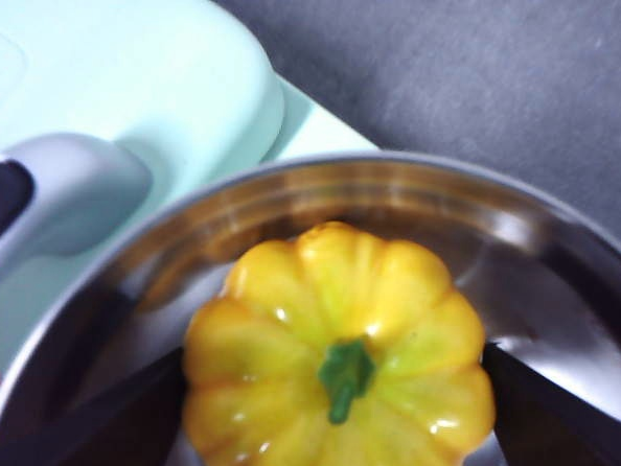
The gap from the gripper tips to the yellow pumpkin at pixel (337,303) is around 2.4 centimetres.
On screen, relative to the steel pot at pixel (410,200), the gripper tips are lower.
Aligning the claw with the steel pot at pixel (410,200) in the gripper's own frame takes 1.7 centimetres to the right and 4.2 centimetres up.
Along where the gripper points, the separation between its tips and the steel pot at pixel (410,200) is 0.6 centimetres.
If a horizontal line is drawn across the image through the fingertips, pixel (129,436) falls below it.
